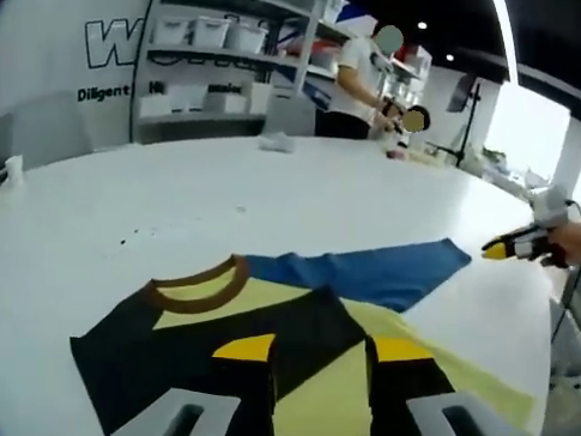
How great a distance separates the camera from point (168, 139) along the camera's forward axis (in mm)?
2195

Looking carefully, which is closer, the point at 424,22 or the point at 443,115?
the point at 424,22

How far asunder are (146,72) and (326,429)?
8.652 feet

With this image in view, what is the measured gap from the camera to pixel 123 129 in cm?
190.8

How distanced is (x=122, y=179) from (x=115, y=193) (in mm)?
84

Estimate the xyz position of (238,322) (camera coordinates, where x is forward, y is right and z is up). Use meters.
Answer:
(0.248, -0.057, -0.109)

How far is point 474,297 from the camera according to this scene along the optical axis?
1.060 feet

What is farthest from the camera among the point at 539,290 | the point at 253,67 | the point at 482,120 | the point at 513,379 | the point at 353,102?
the point at 482,120

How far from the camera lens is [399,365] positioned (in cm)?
6.9

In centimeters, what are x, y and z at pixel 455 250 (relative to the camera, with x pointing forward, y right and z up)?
(44.9, 34.3, -6.9)

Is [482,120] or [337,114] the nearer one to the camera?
[337,114]

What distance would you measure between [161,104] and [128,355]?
77.20 inches

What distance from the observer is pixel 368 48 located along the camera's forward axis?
127.3cm

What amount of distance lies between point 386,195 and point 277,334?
54.5 cm

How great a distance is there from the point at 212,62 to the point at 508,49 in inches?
151.28

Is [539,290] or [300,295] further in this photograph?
[539,290]

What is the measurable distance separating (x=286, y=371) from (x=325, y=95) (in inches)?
140.65

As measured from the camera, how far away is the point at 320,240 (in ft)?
1.385

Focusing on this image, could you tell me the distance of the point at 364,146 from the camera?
134.8 cm

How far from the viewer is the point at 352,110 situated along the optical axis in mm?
1417

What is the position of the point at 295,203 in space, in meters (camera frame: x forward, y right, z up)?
(0.535, 0.010, 0.031)

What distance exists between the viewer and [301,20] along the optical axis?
2.085 m

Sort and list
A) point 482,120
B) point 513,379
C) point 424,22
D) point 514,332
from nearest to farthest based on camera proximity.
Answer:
point 513,379
point 514,332
point 424,22
point 482,120
